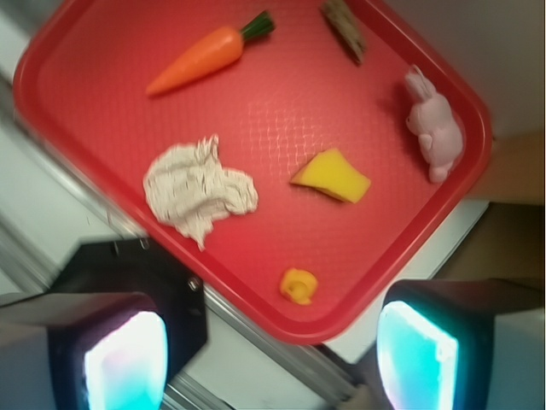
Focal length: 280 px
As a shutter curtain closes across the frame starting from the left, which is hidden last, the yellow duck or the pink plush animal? the pink plush animal
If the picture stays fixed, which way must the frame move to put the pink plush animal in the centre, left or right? right
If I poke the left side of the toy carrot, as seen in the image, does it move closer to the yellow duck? yes
